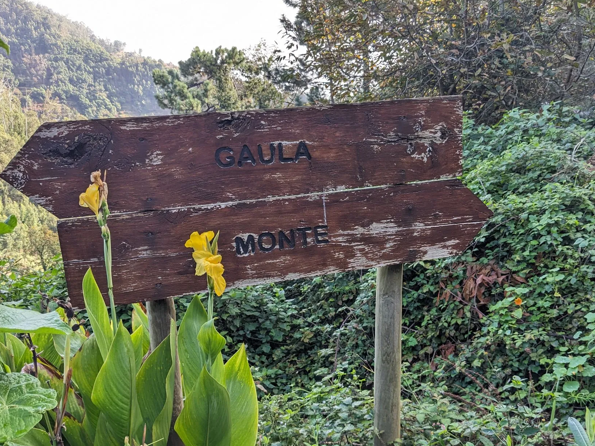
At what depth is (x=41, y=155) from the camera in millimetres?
1279

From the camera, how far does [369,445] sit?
1.81 m

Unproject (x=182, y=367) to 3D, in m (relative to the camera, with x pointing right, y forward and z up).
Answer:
(-0.28, 1.13, -0.35)

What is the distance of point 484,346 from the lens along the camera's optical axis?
7.95 feet

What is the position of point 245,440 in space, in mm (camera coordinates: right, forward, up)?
(-113, 1009, -478)

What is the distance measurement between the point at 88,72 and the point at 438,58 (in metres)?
42.6

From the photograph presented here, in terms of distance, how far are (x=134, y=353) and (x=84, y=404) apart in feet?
0.49

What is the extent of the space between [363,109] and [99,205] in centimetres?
90

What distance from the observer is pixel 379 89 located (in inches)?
256

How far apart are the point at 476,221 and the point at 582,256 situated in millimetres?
1255

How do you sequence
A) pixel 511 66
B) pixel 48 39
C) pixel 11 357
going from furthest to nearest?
pixel 48 39, pixel 511 66, pixel 11 357

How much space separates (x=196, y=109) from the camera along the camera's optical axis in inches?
667

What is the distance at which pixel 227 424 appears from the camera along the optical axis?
929mm

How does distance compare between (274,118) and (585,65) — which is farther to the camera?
(585,65)

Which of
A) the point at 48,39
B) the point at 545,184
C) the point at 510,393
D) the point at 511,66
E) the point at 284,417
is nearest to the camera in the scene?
the point at 284,417

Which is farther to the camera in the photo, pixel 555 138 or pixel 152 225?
pixel 555 138

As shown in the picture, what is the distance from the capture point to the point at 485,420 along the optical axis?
1.72 meters

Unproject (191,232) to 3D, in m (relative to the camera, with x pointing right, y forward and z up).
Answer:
(-0.32, 1.42, -0.03)

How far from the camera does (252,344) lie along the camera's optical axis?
11.7 ft

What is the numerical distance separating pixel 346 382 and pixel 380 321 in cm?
118

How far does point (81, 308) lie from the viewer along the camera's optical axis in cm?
128

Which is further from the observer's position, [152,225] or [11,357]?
[152,225]

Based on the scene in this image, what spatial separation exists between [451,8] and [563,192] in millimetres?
3312
